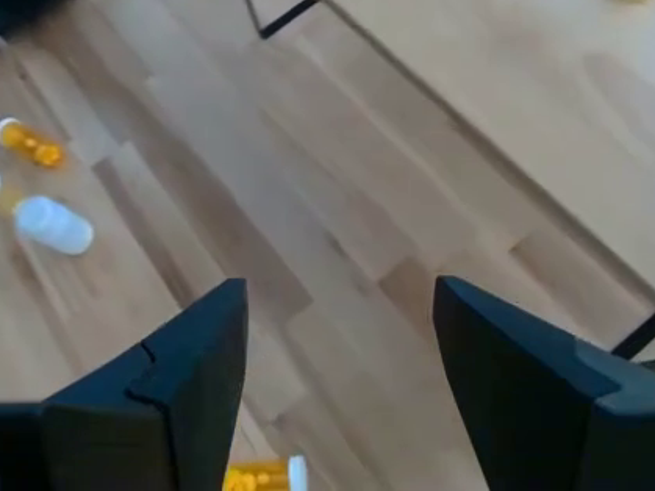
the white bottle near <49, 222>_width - 3.4 cm.
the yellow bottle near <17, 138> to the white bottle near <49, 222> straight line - 13.2 cm.
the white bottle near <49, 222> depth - 39.2 cm.
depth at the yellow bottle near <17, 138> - 47.3 cm.
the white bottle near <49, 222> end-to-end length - 6.7 cm.
